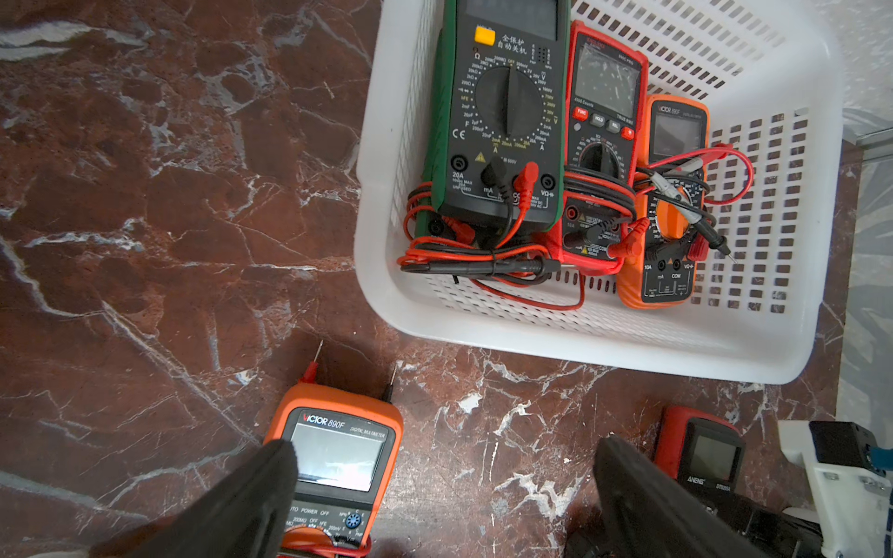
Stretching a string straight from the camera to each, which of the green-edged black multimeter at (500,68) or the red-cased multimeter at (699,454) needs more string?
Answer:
the red-cased multimeter
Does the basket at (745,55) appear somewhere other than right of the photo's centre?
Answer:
no
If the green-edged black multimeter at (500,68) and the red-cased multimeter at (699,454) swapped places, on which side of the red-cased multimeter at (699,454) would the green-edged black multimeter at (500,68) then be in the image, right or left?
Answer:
right
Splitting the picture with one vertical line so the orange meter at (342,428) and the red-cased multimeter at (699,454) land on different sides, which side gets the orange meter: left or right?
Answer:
left
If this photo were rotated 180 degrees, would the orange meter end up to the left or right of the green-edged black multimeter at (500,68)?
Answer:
right
